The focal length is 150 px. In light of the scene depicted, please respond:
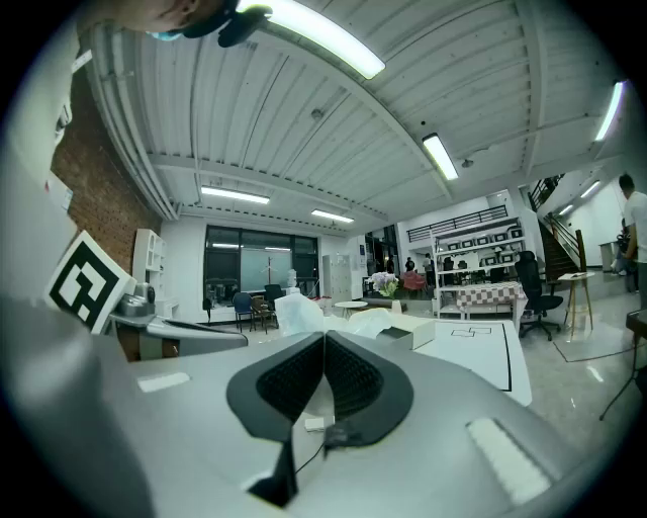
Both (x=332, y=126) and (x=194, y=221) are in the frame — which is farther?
(x=194, y=221)

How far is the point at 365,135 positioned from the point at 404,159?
0.82 m

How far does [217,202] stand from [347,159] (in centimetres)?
293.8

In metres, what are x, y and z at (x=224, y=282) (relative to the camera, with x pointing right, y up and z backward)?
(-2.555, -0.660, -3.421)

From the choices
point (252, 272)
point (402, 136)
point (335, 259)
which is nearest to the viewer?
point (402, 136)

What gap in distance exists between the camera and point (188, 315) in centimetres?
260.5

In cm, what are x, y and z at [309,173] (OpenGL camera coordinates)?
(-27.1, 141.4, -239.1)

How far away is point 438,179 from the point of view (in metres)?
2.13

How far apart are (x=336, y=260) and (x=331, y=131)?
3.64 meters

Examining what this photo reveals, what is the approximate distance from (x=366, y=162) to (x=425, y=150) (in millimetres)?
901

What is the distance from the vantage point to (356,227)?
487.5 cm

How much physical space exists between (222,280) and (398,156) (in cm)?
452.8

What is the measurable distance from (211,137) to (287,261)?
3.57 metres

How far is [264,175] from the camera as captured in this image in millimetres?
2272

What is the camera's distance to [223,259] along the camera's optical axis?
351.3cm

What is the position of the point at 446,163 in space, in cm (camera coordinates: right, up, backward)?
(164.0, 127.2, -155.8)

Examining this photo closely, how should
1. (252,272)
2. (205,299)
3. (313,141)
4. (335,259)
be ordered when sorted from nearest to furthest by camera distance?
(313,141) < (205,299) < (252,272) < (335,259)

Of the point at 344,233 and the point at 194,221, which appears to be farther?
the point at 344,233

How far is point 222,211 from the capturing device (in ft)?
11.07

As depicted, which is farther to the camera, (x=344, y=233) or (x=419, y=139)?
(x=344, y=233)

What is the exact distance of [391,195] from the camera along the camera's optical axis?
3088 mm

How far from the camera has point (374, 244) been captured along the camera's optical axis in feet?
16.25

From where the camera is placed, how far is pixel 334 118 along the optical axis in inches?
54.33
